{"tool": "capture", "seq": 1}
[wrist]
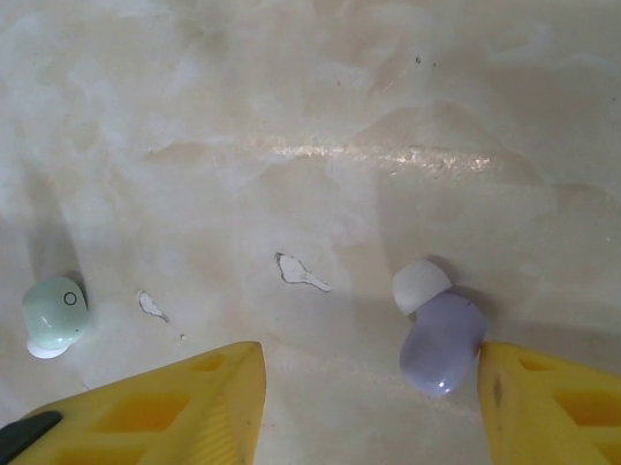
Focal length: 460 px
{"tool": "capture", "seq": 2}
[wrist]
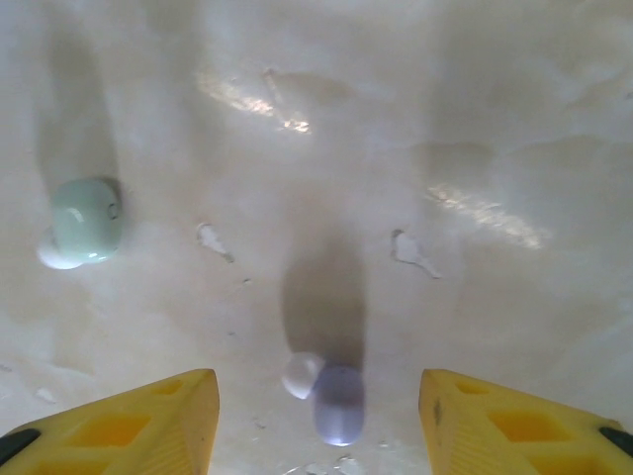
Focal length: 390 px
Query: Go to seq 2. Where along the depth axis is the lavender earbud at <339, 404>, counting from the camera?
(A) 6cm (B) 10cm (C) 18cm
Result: (B)
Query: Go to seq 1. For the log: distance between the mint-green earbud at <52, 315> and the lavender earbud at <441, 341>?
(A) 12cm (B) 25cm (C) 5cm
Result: (A)
